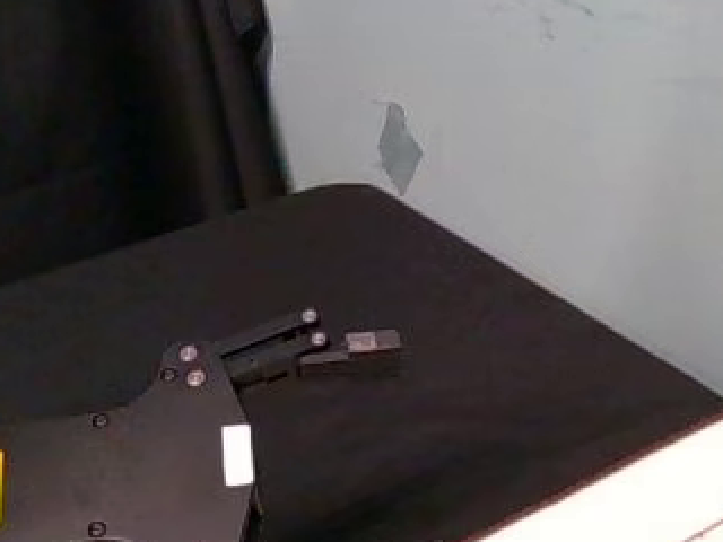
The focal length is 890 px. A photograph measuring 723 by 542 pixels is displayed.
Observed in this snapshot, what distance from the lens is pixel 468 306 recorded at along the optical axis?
1.839 feet

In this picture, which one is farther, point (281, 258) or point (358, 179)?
point (358, 179)

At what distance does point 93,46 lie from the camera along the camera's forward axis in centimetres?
86.5

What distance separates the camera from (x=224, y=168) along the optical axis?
89.5 cm

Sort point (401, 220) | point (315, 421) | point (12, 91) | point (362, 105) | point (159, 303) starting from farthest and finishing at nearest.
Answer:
point (12, 91), point (362, 105), point (401, 220), point (159, 303), point (315, 421)

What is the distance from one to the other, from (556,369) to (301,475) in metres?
0.154

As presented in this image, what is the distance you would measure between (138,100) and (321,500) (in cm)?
58.1

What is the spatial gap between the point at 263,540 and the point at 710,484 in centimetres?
20.7

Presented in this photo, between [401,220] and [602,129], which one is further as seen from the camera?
[401,220]

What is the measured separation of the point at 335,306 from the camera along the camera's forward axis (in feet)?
1.921

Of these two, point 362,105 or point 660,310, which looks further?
point 362,105

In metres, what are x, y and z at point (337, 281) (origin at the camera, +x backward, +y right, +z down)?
(-0.613, -0.015, 0.008)

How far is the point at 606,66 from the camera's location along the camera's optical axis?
46.6 cm

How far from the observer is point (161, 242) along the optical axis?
709mm

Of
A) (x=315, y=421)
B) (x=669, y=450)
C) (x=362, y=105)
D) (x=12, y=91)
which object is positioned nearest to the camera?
(x=669, y=450)

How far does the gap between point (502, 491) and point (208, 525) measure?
20.0 cm

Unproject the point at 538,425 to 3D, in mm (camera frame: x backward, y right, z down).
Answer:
(-448, 91, 80)

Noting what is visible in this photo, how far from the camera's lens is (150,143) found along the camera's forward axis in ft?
3.007

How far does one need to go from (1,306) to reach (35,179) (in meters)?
0.250

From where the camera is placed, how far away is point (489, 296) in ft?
1.856

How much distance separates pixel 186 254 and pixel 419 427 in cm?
29.3

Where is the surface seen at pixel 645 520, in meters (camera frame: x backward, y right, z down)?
(-0.380, 0.126, 0.111)

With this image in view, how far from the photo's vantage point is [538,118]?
0.532 metres
